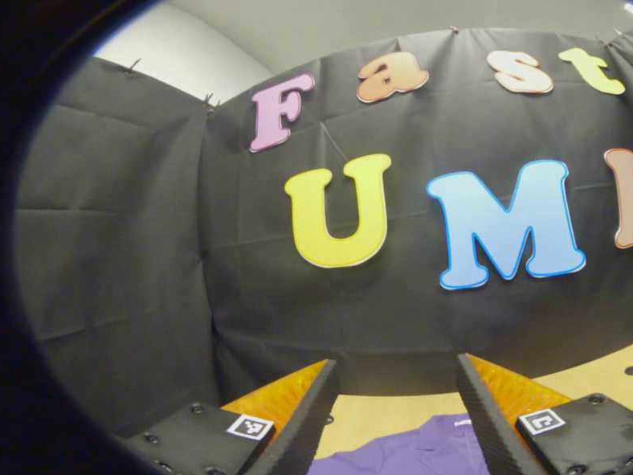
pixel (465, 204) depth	549 millimeters
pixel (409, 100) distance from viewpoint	701 millimeters
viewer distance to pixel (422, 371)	573 millimeters
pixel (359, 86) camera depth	830 millimeters
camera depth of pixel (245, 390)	920 millimeters
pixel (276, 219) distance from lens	885 millimeters
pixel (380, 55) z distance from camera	814 millimeters
